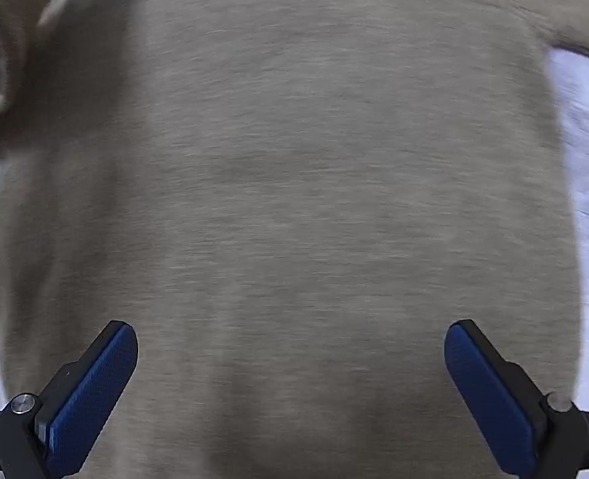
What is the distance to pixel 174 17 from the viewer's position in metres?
0.19

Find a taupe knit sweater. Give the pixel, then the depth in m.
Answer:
[287,145], 0.171 m

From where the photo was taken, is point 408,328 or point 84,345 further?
point 84,345

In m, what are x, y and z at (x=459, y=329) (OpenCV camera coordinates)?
(0.050, 0.028, 0.103)

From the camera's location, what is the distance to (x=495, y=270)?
14.3 cm

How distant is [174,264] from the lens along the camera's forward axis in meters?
0.18

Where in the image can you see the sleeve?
(18,20)

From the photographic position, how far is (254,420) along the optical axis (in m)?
0.16

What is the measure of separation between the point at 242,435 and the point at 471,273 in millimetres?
130

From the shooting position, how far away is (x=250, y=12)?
0.18 meters

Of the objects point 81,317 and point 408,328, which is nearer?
point 408,328

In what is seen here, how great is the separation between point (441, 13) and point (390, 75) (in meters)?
0.05

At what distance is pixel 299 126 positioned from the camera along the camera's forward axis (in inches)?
6.72

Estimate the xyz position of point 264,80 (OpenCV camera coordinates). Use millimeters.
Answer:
(-15, -82, 178)

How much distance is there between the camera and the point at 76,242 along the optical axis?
7.76 inches

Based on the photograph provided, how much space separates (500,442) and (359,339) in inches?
3.42

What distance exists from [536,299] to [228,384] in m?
0.15

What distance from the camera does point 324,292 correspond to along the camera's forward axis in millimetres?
160
